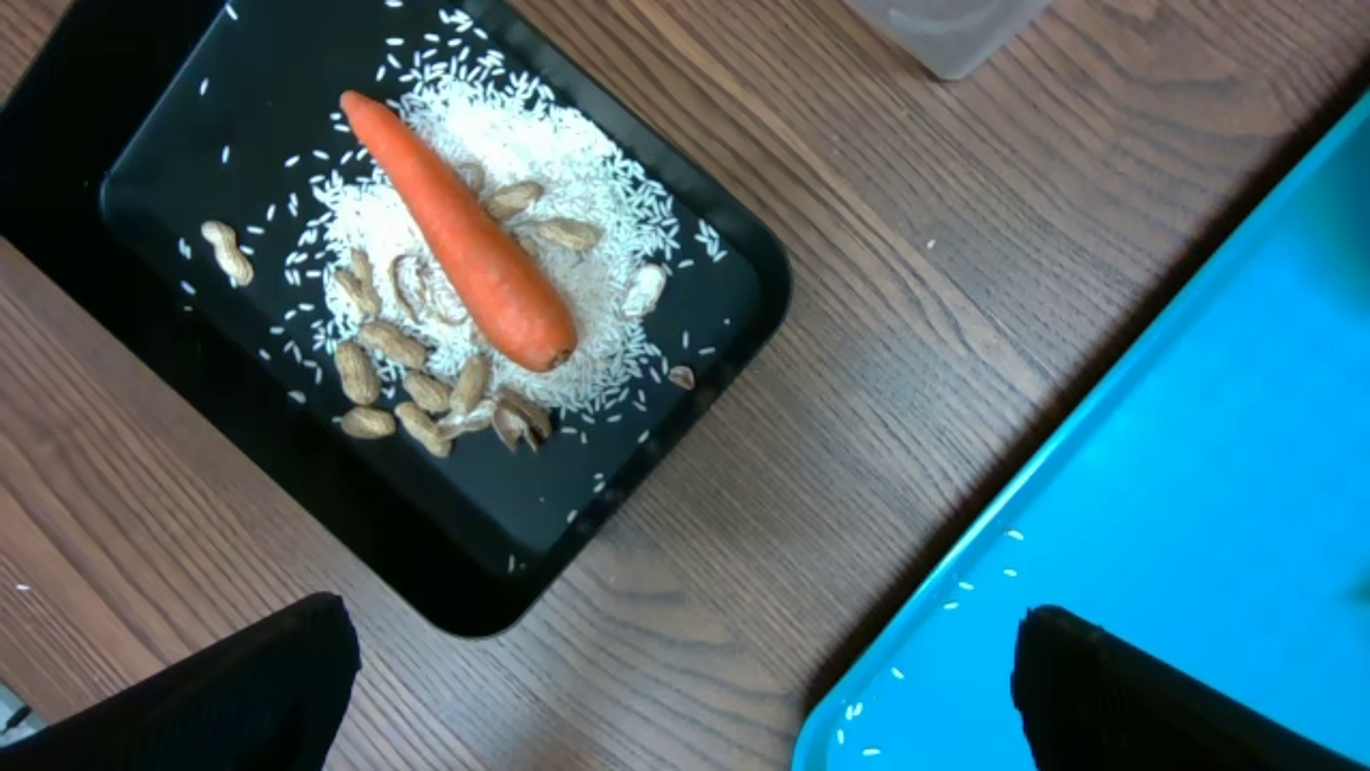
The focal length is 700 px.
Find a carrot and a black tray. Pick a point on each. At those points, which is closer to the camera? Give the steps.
Carrot: at (521, 313), depth ≈ 23.7 cm
Black tray: at (116, 180), depth ≈ 28.8 cm
Comparison: 23.7 < 28.8
Answer: carrot
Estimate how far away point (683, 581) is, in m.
0.283
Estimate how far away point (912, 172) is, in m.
0.259
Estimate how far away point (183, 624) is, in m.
0.307
